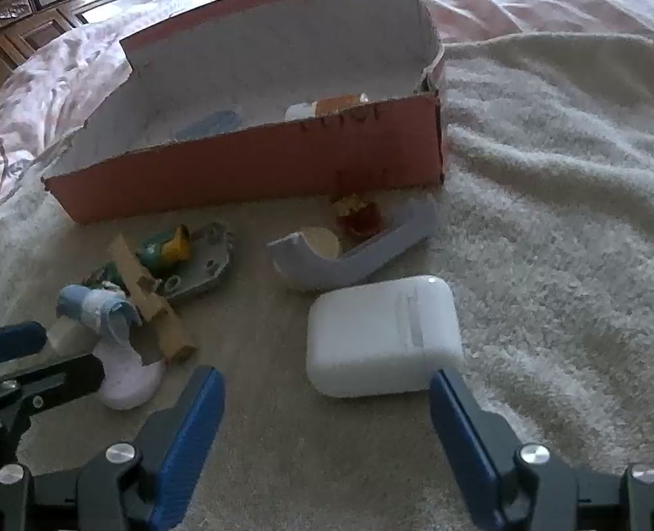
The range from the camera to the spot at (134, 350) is 0.170 m.
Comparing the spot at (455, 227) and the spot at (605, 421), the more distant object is the spot at (455, 227).
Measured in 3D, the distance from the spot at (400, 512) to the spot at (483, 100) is 0.247 m.
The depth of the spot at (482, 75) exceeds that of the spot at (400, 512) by 0.152 m.
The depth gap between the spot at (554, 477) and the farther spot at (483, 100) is 0.178 m.
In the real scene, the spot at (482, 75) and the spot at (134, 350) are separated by 0.294 m, point to point.
